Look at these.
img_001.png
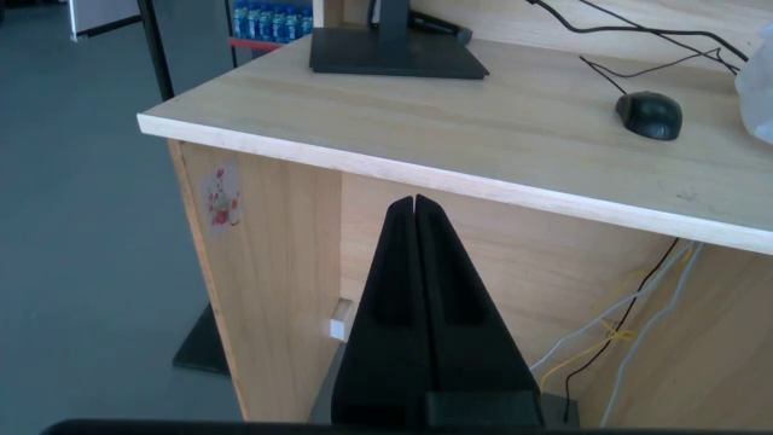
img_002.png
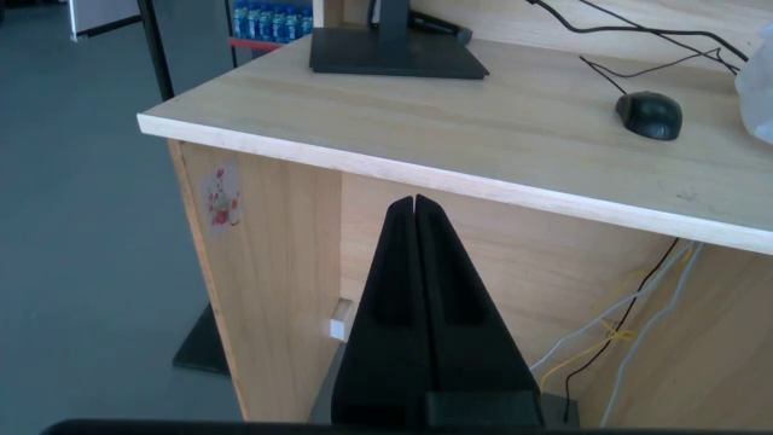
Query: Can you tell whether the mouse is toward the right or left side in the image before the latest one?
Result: Right.
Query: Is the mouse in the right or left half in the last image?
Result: Right.
